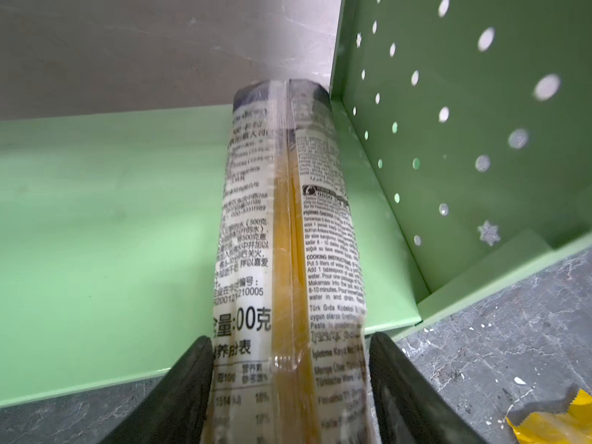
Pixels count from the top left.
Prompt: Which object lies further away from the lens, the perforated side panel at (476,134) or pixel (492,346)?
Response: pixel (492,346)

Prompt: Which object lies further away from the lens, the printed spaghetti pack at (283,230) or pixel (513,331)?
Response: pixel (513,331)

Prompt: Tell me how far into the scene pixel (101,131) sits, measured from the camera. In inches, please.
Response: 8in

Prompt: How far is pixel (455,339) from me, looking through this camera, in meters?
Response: 0.25m

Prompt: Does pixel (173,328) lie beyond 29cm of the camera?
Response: no

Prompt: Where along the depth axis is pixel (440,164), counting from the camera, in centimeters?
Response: 12cm

